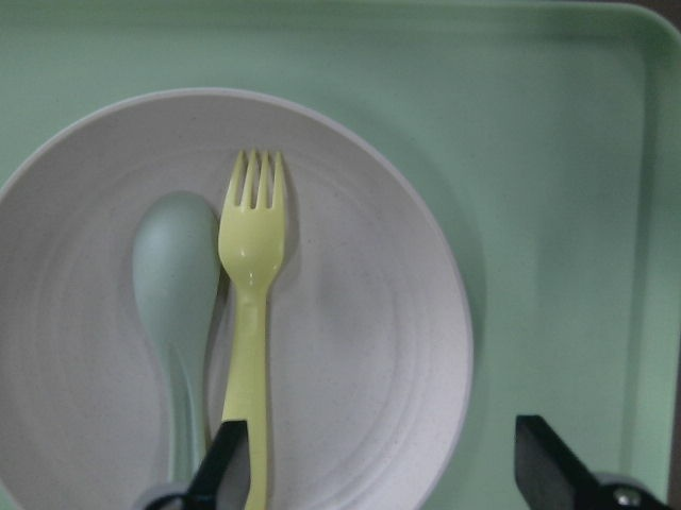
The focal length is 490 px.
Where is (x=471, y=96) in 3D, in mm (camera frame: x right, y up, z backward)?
(54, 67, -205)

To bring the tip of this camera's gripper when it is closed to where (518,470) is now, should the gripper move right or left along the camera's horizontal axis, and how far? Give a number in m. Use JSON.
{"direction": "right", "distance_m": 0.040}

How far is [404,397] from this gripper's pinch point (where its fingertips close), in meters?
0.052

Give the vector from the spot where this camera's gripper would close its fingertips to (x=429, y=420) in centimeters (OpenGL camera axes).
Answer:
(2.3, -0.9, -4.0)

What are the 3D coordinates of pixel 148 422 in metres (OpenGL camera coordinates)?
(-0.085, -0.073, -0.217)

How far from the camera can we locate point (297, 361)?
21.5cm

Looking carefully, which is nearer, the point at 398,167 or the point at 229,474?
the point at 229,474

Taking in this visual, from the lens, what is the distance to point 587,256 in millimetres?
212

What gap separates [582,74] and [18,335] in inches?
10.15

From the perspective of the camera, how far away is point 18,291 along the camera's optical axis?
20.1cm

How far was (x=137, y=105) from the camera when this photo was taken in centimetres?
18.2

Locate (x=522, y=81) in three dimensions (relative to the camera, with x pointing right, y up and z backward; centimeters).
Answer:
(7.5, 7.3, -20.5)

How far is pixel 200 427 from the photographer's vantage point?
215 mm

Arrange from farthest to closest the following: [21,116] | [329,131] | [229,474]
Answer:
[21,116]
[329,131]
[229,474]

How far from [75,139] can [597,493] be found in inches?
7.77

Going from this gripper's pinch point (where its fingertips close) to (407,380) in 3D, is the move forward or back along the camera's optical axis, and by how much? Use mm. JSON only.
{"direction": "forward", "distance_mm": 50}

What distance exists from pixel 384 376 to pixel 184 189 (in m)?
0.116

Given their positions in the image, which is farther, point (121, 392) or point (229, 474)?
point (121, 392)

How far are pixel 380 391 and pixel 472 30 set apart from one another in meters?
0.156

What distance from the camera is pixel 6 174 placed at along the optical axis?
20.8cm

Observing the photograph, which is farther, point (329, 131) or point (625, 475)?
point (625, 475)

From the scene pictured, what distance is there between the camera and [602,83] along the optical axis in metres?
0.205

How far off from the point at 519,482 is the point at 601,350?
98 millimetres

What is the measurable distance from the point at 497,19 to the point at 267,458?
21.1cm

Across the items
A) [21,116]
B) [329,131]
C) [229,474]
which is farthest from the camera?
[21,116]

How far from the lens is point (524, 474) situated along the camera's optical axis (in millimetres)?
141

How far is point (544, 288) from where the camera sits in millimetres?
214
